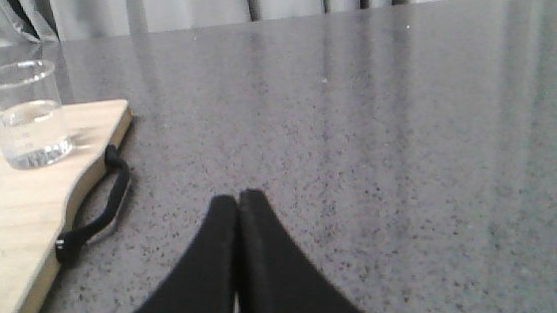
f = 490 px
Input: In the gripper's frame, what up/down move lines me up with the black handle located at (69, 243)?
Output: Down by 3.7 in.
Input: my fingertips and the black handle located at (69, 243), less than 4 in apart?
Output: No.
